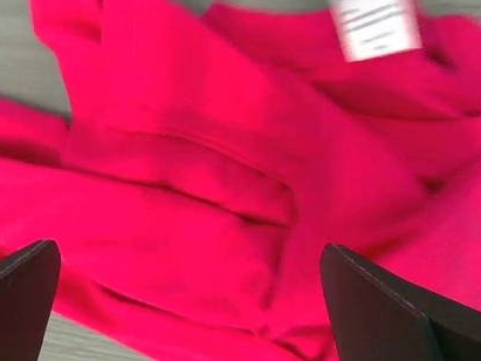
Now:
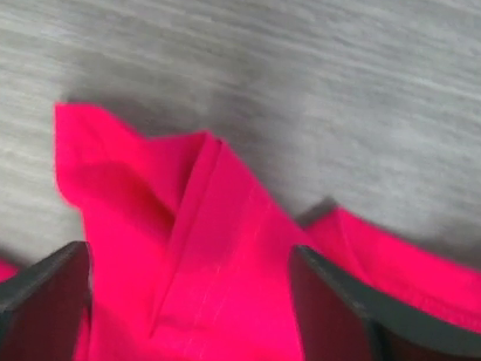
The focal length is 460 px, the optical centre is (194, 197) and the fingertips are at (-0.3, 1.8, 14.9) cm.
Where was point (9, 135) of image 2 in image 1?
[6, 12]
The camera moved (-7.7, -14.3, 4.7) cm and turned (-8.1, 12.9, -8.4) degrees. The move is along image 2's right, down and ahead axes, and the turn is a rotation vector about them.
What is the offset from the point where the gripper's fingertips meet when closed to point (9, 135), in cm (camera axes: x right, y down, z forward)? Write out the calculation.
Match in image 1: (6, 12)
Lens distortion: small
Without the rotation = (6, 12) rotated by (8.1, -12.9, 8.4) degrees = (-109, -140)
Shift in y = -140 - 135 = -275 px
Pixels from centre = -140 - 197 = -337 px
Depth = (focal length * move down - pixels from centre * move ahead) / shift = (460 * (-14.3) - (-337) * 4.7) / (-275) = (-6578 - (-1583.9)) / (-275) = -4994.1 / (-275) = 18.2 cm
Right of the camera = (x - centre x) * depth / focal length = (9 - 194) * 18.2 / 460 = -7.3 cm
Down from the camera = (y - centre y) * depth / focal length = (135 - 197) * 18.2 / 460 = -2.5 cm
From the fingertips = (right, down, depth) - fingertips = (-7.3, -2.5, 18.2) - (-0.3, 1.8, 14.9) = (-7.0, -4.3, 3.3) cm
Would the fingertips close on that exact spot? no
